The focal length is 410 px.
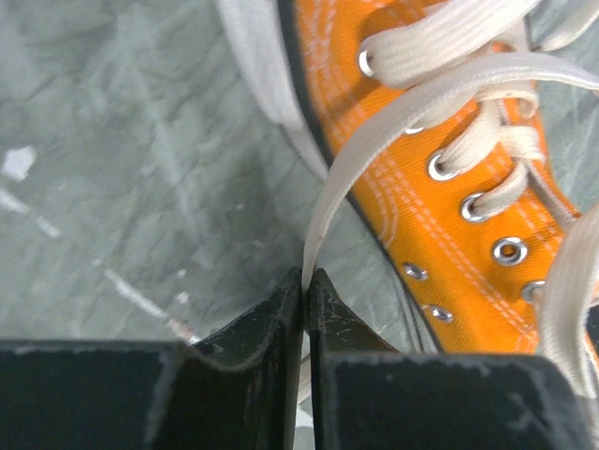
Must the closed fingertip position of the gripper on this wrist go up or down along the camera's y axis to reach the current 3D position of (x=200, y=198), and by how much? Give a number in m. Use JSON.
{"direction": "up", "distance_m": 0.027}

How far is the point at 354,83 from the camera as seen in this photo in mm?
96

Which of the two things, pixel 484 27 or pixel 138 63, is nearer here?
pixel 484 27

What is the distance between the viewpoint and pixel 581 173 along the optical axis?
0.202 meters

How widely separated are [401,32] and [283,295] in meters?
0.071

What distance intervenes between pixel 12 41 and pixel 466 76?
4.22 inches

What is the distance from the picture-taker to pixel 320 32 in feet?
0.303

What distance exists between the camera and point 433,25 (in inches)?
3.15

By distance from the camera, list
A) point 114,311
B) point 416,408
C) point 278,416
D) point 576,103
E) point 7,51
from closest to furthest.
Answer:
point 416,408 → point 278,416 → point 7,51 → point 114,311 → point 576,103

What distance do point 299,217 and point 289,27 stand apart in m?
0.067

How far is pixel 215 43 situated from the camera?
117mm

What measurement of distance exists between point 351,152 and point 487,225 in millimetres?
44

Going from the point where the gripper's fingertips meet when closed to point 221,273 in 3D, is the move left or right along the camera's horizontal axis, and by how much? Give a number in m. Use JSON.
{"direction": "left", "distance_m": 0.030}

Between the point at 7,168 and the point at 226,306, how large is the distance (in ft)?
0.247

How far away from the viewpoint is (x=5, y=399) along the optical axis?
33 mm

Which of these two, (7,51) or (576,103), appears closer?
(7,51)

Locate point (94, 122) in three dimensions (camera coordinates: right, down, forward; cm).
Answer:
(-5.5, -2.8, 11.2)

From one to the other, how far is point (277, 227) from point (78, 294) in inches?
2.55

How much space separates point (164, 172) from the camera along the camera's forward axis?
0.403ft

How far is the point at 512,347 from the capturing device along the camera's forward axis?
4.91 inches

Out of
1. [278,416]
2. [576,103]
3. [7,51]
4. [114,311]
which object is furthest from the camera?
[576,103]

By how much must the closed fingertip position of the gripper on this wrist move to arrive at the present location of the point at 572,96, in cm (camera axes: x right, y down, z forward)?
(12.5, -7.9, 3.2)

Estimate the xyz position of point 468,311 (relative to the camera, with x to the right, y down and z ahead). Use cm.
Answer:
(5.3, 2.7, 12.4)

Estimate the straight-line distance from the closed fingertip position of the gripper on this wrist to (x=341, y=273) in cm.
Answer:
1.8

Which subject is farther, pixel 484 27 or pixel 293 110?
pixel 293 110

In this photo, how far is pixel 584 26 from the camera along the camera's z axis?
170mm

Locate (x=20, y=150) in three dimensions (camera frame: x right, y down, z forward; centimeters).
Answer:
(-7.2, -1.9, 10.8)
